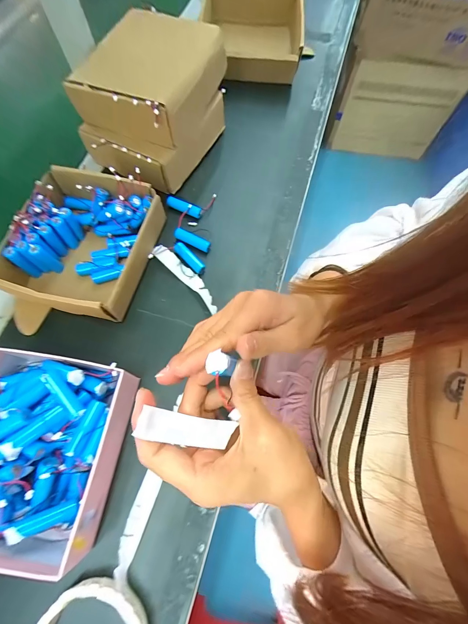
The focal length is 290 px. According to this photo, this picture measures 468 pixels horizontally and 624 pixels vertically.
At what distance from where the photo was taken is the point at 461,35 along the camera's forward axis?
1013mm

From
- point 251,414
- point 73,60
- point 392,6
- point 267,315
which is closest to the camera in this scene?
point 251,414

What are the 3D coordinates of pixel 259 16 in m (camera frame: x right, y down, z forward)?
(0.047, -0.553, 0.541)

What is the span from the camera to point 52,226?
34.0 cm

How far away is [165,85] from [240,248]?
28.8 cm

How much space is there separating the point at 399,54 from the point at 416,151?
0.56 m

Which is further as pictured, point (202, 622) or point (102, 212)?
point (202, 622)

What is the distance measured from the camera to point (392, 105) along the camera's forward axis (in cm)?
138.4

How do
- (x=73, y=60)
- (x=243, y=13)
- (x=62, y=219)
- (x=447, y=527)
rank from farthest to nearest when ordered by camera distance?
(x=243, y=13)
(x=73, y=60)
(x=62, y=219)
(x=447, y=527)

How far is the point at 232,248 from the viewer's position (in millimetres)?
392

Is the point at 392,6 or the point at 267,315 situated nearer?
the point at 267,315

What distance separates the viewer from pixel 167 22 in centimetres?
37.2

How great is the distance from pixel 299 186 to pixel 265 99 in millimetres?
213

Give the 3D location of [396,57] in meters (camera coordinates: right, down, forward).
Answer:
(0.666, -1.046, 1.188)

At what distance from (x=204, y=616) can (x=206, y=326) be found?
97.7cm

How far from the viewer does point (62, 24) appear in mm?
344

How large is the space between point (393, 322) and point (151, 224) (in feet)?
0.97

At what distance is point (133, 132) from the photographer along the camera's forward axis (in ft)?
1.22

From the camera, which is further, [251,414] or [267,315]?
[267,315]

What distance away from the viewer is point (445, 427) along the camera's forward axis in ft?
0.49

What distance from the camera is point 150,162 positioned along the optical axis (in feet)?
1.22

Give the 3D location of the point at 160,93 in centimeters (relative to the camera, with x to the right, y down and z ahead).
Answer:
(-11.4, -34.1, 45.3)

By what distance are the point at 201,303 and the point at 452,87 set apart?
65.00 inches
